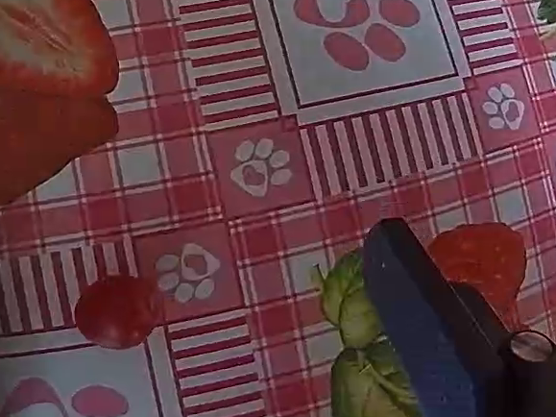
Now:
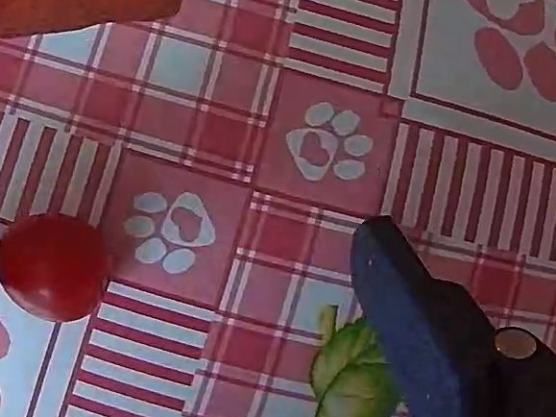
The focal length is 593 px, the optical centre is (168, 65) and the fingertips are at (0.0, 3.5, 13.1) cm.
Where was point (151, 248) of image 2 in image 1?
[183, 290]
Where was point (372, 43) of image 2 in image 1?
[256, 86]
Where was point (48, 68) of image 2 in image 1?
[52, 209]
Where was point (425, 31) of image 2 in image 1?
[288, 58]
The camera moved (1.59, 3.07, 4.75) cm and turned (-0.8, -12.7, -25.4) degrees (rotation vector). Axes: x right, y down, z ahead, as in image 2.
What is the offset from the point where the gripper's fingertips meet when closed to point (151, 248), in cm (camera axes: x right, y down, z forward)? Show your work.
Same point in image 1: (183, 290)
Lens distortion: too large to triangulate
Depth ≈ 12.5 cm
Right of the camera = (x − centre x) × depth ÷ focal length = (151 − 168) × 12.5 ÷ 593 = -0.4 cm
Down from the camera = (y − centre y) × depth ÷ focal length = (248 − 65) × 12.5 ÷ 593 = 3.9 cm
Offset = (right, down, depth) − fingertips = (-0.4, 3.9, 12.5) − (0.0, 3.5, 13.1) = (-0.4, 0.4, -0.6) cm
Is that point where the fingertips would close? yes
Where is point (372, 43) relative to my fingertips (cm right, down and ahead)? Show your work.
Same point in image 1: (256, 86)
Lens distortion: small
Without the rotation = (256, 86) rotated by (0.8, 12.7, 25.4) degrees = (375, 146)
Shift in y = 146 − 43 = 103 px
Pixels from centre = 146 − 65 = 81 px
Depth = (focal length × move down − pixels from centre × move ahead) ÷ shift = (593 × 3.07 − 81 × 4.75) ÷ 103 = (1820.51 − 384.75) ÷ 103 = 1435.76 ÷ 103 = 13.9 cm
Right of the camera ≈ 5.0 cm
Down from the camera ≈ -0.5 cm
Offset = (right, down, depth) − fingertips = (5.0, -0.5, 13.9) − (0.0, 3.5, 13.1) = (5.0, -4.0, 0.8) cm
Is that point where the fingertips would close? no
